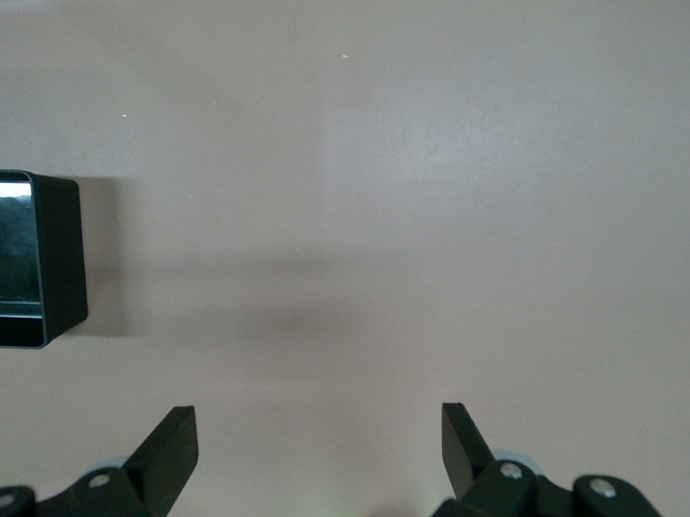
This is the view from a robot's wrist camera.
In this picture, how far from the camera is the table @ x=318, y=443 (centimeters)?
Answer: Its depth is about 68.0 centimeters.
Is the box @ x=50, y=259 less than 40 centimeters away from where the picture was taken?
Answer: no
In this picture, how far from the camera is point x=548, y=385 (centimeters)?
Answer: Roughly 64.0 centimeters from the viewpoint.
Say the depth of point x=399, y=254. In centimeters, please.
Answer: Its depth is about 62.2 centimeters.
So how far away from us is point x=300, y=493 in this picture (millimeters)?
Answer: Looks like 698 millimeters.
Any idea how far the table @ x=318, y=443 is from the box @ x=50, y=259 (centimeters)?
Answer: They're about 48.4 centimeters apart.
